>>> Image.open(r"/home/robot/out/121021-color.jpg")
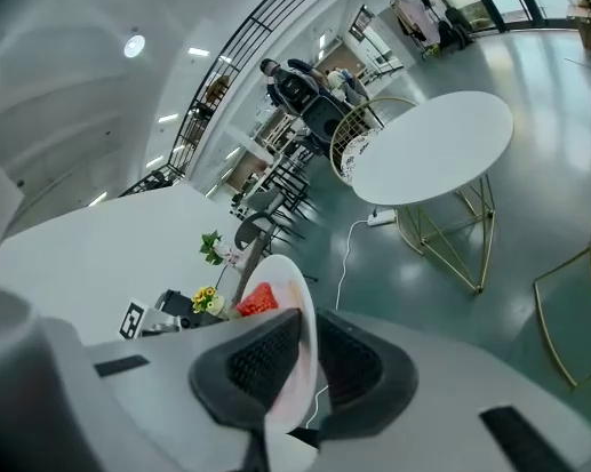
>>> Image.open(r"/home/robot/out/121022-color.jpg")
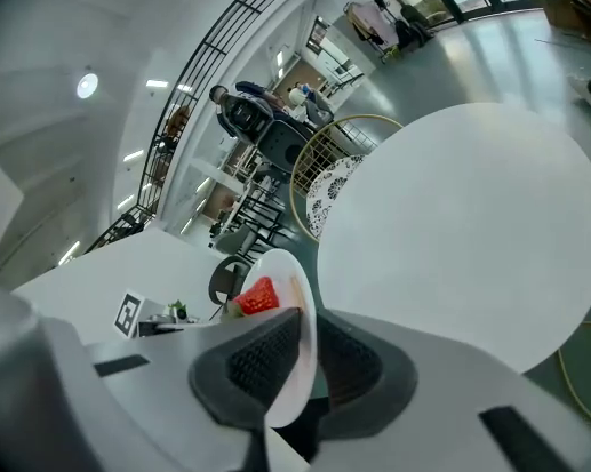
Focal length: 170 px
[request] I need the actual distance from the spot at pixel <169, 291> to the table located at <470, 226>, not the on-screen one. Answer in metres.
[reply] 3.41 m
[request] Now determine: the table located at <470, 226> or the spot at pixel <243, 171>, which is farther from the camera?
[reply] the spot at pixel <243, 171>
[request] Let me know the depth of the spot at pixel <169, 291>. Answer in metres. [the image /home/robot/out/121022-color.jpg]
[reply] 2.49 m
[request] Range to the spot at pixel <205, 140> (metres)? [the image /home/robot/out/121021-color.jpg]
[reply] 4.51 m
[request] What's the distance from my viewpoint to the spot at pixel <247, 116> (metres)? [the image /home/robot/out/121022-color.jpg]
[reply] 1.18 m
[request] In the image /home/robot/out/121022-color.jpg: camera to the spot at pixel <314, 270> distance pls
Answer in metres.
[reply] 1.58 m
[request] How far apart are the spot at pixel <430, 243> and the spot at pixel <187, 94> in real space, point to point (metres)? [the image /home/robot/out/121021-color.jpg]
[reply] 8.45 m
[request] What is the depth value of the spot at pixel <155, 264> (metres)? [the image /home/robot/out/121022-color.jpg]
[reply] 2.67 m
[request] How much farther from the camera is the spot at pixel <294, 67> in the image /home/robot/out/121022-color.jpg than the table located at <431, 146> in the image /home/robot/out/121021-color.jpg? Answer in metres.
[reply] 5.18 m
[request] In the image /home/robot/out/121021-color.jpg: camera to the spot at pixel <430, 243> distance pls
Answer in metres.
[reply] 0.82 m
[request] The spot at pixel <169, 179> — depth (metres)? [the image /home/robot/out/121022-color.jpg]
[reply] 4.27 m
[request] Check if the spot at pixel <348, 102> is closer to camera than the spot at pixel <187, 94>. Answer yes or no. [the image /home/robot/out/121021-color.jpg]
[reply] yes
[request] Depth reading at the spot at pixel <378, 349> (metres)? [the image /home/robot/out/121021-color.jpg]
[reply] 0.06 m
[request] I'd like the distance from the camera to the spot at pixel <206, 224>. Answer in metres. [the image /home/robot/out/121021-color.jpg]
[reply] 3.34 m
